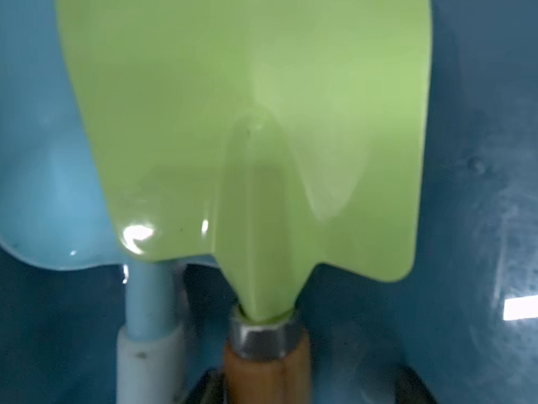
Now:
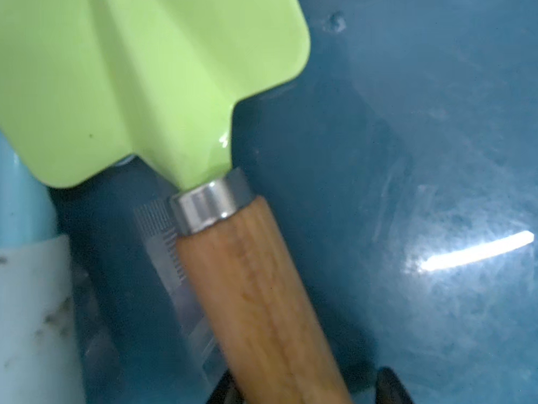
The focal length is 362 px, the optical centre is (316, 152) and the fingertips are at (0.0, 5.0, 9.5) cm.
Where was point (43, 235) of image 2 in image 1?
[172, 328]
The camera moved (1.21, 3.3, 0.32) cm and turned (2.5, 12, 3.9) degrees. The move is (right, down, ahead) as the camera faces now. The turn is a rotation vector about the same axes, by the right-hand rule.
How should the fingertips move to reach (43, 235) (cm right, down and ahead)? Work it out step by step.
Same point in image 1: (172, 328)
Lens distortion: small
With the camera's turn undone = (172, 328) rotated by (-2.5, -12, -3.9) degrees = (85, 383)
Shift in y = 383 − 235 = 148 px
Pixels from centre = 383 − 152 = 231 px
Depth = (focal length × move down − pixels from centre × move ahead) ÷ shift = (362 × 3.3 − 231 × 0.32) ÷ 148 = (1194.6 − 73.92) ÷ 148 = 1120.68 ÷ 148 = 7.6 cm
Right of the camera = (x − centre x) × depth ÷ focal length = (43 − 316) × 7.6 ÷ 362 = -5.7 cm
Down from the camera = (y − centre y) × depth ÷ focal length = (235 − 152) × 7.6 ÷ 362 = 1.7 cm
From the fingertips = (right, down, depth) − fingertips = (-5.7, 1.7, 7.6) − (0.0, 5.0, 9.5) = (-5.7, -3.3, -1.9) cm
Between the fingers? no
